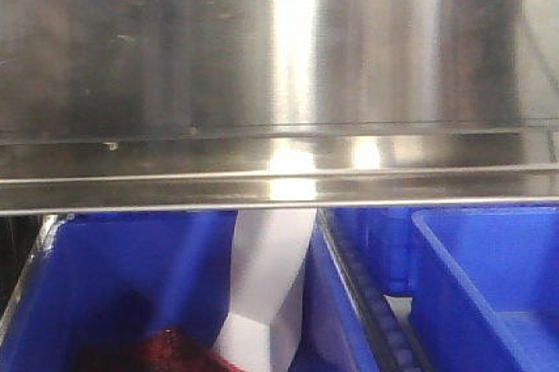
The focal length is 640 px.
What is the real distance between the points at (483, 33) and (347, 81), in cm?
5.5
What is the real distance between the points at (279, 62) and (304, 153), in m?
0.058
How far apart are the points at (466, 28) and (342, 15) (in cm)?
4.9
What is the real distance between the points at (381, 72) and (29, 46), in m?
0.135
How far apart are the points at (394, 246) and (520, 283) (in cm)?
17.3
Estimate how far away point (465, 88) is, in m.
0.251
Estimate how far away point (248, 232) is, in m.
0.849
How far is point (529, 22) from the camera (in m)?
0.245
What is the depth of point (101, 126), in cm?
25.2
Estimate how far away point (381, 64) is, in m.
0.248
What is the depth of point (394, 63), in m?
0.248
